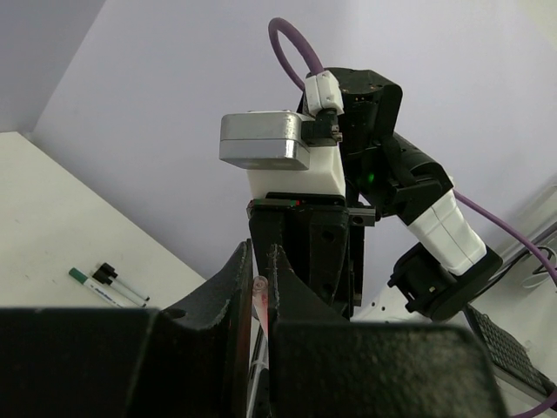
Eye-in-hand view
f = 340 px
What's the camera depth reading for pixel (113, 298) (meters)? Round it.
0.58 m
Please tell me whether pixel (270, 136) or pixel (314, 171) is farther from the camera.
pixel (314, 171)
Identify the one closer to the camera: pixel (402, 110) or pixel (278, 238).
pixel (278, 238)
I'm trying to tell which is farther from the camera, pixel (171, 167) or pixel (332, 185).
pixel (171, 167)
